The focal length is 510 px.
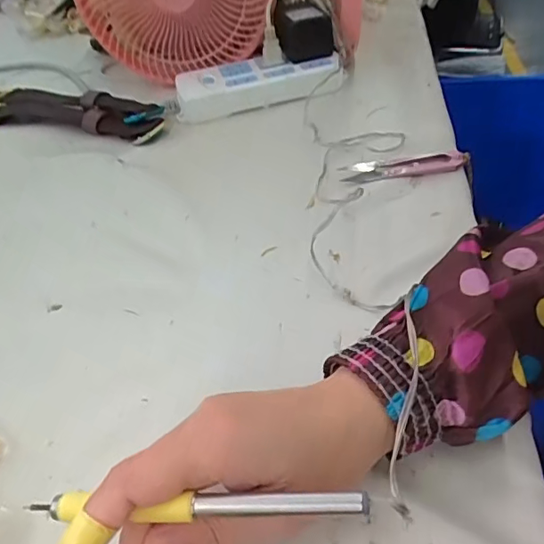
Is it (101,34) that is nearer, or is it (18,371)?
(18,371)

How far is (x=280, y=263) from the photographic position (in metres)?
0.384

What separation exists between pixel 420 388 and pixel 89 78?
2.168 ft

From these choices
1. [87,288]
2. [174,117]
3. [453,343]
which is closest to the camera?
[453,343]

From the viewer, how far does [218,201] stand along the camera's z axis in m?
0.457

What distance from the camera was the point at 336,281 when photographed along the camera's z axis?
0.355 metres

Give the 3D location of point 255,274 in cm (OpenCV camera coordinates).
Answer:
(-1.2, 0.2, 38.3)

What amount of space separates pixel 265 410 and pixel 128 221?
28.5cm

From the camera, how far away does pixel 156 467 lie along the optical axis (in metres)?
0.186

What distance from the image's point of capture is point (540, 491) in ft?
0.788

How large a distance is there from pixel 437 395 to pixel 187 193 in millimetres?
321

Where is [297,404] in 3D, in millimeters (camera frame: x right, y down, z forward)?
(11, 56, 214)

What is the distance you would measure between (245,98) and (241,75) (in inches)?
1.05

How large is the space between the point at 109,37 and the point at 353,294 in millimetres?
453

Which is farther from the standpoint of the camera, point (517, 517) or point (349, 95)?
point (349, 95)

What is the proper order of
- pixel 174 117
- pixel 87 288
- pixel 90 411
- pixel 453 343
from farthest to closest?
pixel 174 117
pixel 87 288
pixel 90 411
pixel 453 343

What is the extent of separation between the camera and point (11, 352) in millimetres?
349

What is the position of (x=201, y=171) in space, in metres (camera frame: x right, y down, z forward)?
(-0.069, -0.099, 0.509)

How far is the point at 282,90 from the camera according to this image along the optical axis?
0.584m

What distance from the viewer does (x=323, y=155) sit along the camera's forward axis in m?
0.488

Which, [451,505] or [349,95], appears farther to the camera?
[349,95]

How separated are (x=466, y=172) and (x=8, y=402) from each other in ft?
1.311

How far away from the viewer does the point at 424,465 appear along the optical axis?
0.846ft
